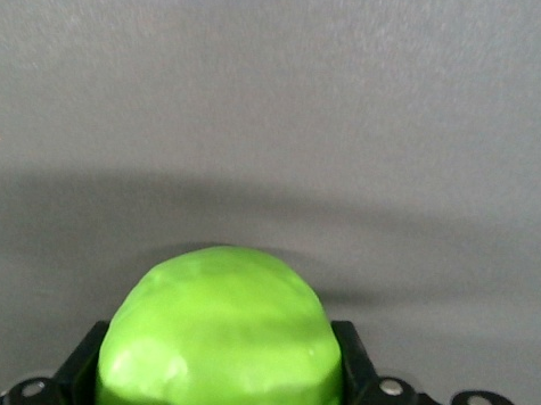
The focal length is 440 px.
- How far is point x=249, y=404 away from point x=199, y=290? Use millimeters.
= 34
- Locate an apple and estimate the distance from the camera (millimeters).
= x=219, y=346, 118 millimetres
